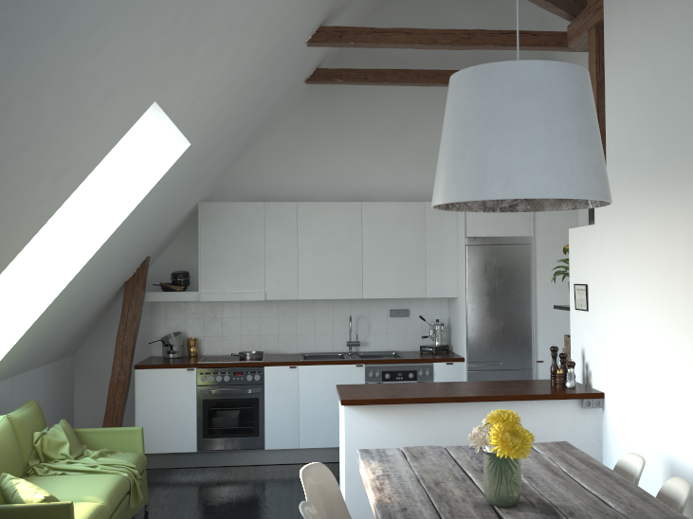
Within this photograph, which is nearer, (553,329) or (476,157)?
(476,157)

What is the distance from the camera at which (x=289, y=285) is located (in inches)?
307

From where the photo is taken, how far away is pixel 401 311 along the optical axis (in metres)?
8.29

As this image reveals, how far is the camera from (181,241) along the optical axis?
8213 mm

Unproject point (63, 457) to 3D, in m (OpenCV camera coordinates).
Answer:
(-1.86, 1.31, 5.67)

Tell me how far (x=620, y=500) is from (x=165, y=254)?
5.76m

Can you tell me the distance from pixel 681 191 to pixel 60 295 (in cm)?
400

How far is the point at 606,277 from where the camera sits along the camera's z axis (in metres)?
5.24

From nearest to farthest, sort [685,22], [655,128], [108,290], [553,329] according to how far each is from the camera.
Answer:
[685,22]
[655,128]
[108,290]
[553,329]

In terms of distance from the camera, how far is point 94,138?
3.97m

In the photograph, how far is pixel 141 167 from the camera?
575 cm

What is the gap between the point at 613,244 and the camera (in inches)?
201

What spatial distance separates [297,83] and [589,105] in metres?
4.88

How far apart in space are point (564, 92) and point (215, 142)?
3897mm

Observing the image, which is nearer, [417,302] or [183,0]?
[183,0]

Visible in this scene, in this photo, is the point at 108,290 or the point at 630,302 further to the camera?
the point at 108,290

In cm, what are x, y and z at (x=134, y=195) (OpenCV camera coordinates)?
(-143, -43, 575)

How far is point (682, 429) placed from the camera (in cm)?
420

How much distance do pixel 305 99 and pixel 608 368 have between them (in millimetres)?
4338

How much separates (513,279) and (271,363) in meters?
2.30

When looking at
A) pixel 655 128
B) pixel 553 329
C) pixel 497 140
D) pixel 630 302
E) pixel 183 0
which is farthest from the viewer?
pixel 553 329

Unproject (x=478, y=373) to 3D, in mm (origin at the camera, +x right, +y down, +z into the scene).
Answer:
(1193, 1034, 7564)

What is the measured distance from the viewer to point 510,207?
3584 mm
